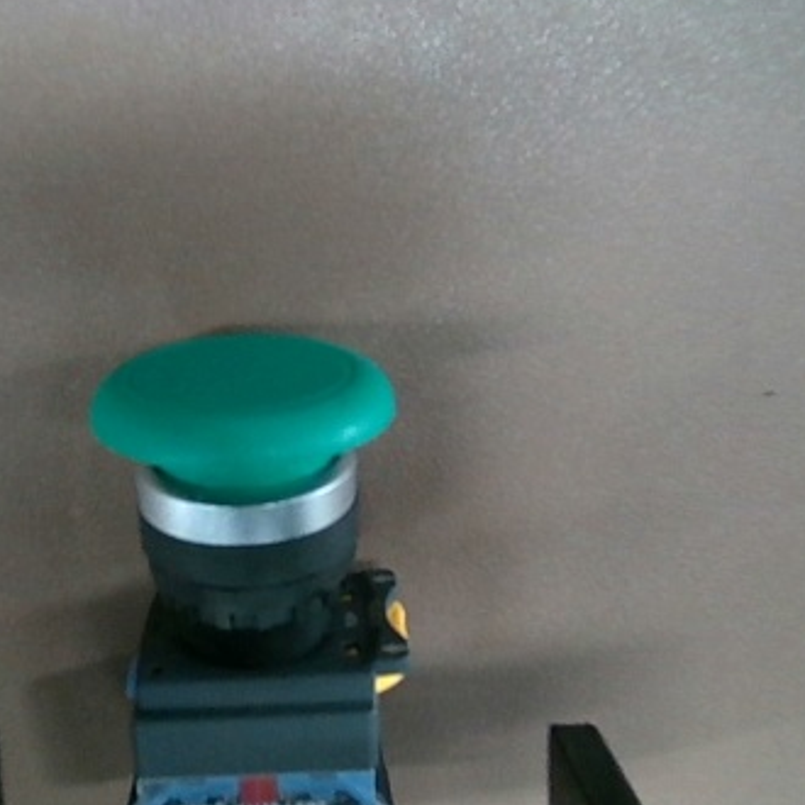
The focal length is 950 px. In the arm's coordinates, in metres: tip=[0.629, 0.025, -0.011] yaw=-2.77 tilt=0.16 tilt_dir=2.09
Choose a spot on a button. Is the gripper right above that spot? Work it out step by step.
Button: pixel (247, 620)
Spot straight below the gripper: (275, 745)
Error right in the picture: about -0.001 m
Error up in the picture: about 0.040 m
Picture right, in the arm's axes = (cos(yaw), sin(yaw)) = (cos(-2.77), sin(-2.77)) = (-0.932, -0.363)
Picture up, in the arm's axes = (-sin(yaw), cos(yaw)) = (0.363, -0.932)
Move = error right * picture right + error up * picture up = -0.001 * (-0.932, -0.363) + 0.040 * (0.363, -0.932) = (0.015, -0.037) m
New position = tip + move = (0.629, 0.025) + (0.015, -0.037) = (0.644, -0.012) m
Distance to move = sqrt(0.015^2 + (-0.037)^2) = 0.040 m
Lined up (within 0.02 m)? 0.040 >= 0.02, so no
